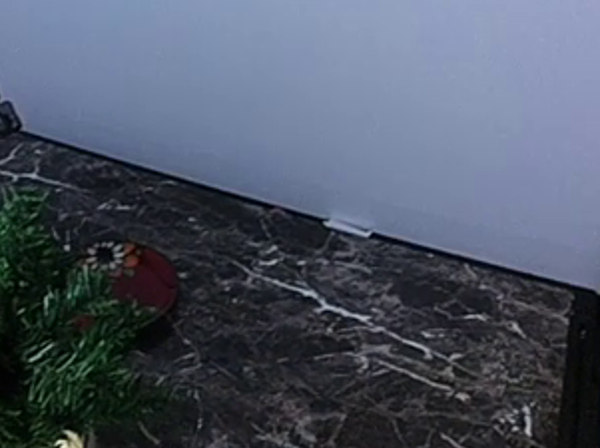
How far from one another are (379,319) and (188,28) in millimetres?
439

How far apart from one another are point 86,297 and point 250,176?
0.53 m

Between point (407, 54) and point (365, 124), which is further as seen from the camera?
point (365, 124)

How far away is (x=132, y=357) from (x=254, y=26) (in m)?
0.42

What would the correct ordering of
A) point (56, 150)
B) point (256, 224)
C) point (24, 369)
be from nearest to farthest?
point (24, 369), point (256, 224), point (56, 150)

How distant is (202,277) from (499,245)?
14.82 inches

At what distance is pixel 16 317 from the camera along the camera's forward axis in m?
0.43

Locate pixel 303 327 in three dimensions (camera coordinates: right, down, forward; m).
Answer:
(0.005, 0.113, 0.742)

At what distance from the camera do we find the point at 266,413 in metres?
0.64

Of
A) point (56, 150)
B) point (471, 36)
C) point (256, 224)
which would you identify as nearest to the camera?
point (471, 36)

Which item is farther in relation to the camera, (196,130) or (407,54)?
(196,130)

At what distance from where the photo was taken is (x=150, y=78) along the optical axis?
3.005 ft

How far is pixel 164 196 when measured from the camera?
36.11 inches

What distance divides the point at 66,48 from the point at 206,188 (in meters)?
0.30

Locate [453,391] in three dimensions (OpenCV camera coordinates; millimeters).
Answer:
(157, 173, 679)

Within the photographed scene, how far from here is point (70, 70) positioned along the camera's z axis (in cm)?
96.2

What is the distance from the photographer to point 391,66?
78.2 cm

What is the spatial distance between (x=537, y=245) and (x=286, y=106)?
0.37 m

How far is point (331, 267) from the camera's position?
82.4 cm

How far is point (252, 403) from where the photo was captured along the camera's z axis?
2.141ft

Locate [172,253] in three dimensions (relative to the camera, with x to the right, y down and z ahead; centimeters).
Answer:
(-15.4, 3.7, 82.2)

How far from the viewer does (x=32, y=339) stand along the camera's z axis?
425mm

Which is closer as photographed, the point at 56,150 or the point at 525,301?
the point at 525,301
